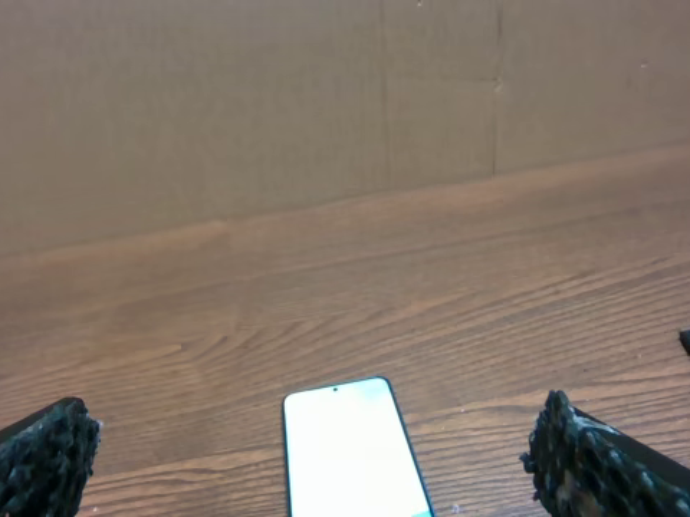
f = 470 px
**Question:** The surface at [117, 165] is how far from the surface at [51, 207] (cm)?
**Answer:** 10.5 cm.

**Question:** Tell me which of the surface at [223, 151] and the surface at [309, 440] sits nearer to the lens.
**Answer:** The surface at [309, 440].

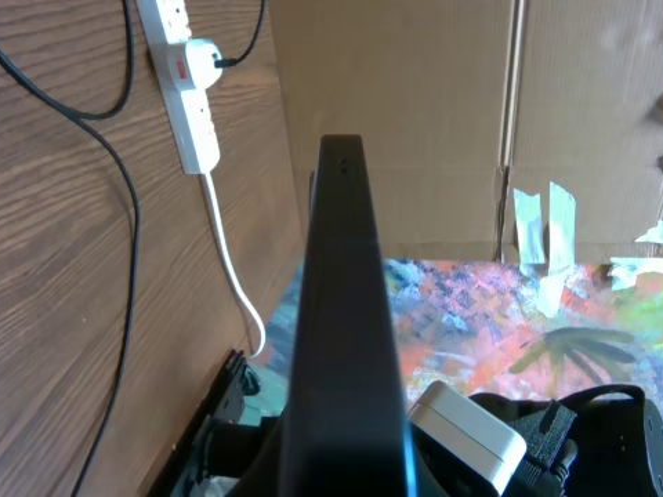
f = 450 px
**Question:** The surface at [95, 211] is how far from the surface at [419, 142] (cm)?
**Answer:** 63.4 cm.

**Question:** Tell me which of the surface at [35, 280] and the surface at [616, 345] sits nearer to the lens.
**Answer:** The surface at [35, 280].

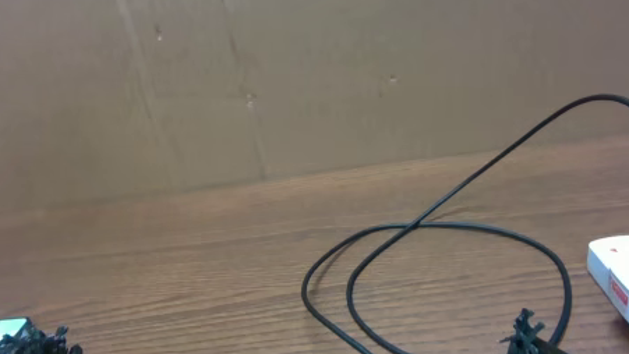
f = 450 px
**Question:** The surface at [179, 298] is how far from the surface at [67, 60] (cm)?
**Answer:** 40.6 cm.

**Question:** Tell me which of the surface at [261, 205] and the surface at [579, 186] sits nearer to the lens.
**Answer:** The surface at [579, 186].

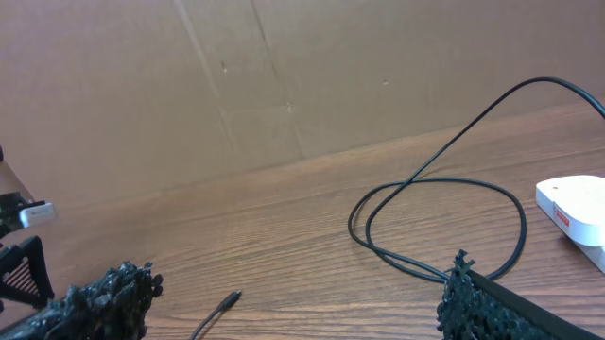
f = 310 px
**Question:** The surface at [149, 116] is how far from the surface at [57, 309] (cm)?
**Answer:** 70.4 cm.

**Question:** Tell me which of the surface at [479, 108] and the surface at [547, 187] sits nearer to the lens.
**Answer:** The surface at [547, 187].

